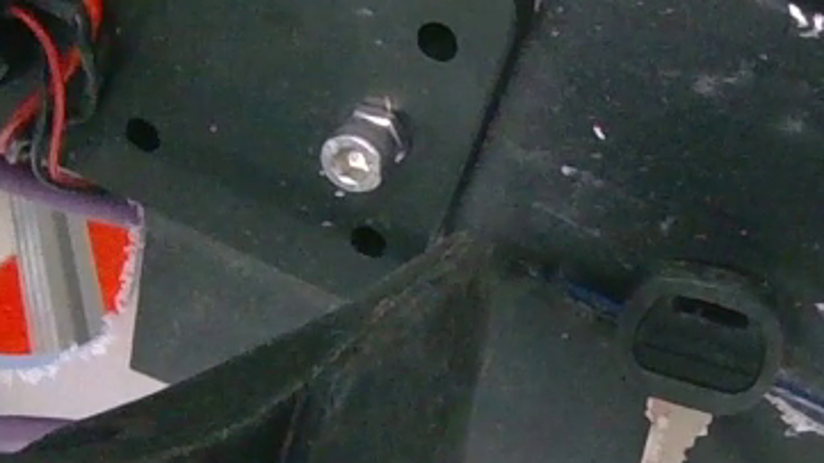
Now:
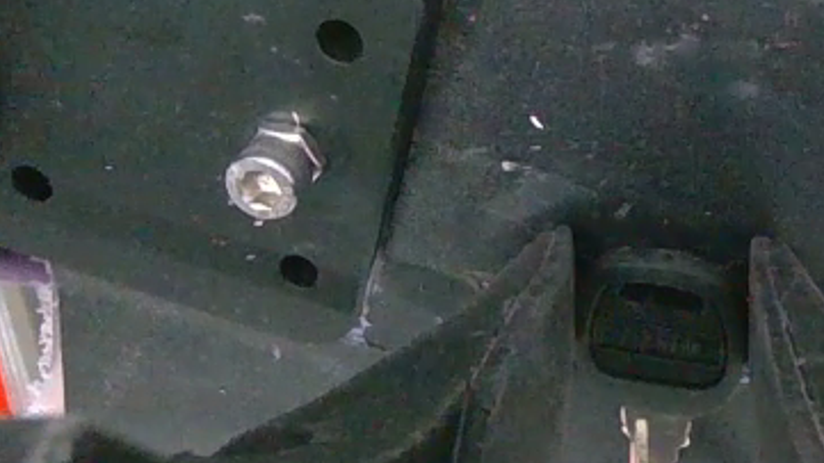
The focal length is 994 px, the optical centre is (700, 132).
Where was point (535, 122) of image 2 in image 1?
[597, 132]
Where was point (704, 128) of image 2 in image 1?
[749, 156]
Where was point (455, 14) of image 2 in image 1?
[540, 29]
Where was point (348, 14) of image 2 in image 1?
[448, 19]
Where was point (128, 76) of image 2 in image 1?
[243, 50]
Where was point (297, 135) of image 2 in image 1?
[388, 120]
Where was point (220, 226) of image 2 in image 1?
[303, 193]
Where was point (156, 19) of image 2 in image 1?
[276, 3]
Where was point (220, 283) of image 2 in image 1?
[294, 244]
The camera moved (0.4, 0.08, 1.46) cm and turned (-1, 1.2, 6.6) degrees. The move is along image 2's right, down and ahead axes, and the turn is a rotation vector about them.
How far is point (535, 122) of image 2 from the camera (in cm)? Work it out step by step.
Match in image 1: (597, 132)
Lens distortion: small
Corrected for the turn = (597, 132) rotated by (1, -1.2, -6.6) degrees = (576, 128)
Shift in x = 576 - 535 = 41 px
Pixels from centre = 576 - 700 = -124 px
Depth = (focal length * move right - pixels from centre * move ahead) / shift = (994 * 0.4 - (-124) * 1.46) / 41 = (397.6 - (-181.04)) / 41 = 578.64 / 41 = 14.1 cm
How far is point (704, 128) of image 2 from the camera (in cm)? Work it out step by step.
Match in image 1: (749, 156)
Lens distortion: small
Corrected for the turn = (749, 156) rotated by (1, -1.2, -6.6) degrees = (730, 134)
Shift in x = 730 - 704 = 26 px
Pixels from centre = 730 - 700 = 30 px
Depth = (focal length * move right - pixels from centre * move ahead) / shift = (994 * 0.4 - 30 * 1.46) / 26 = (397.6 - 43.8) / 26 = 353.8 / 26 = 13.6 cm
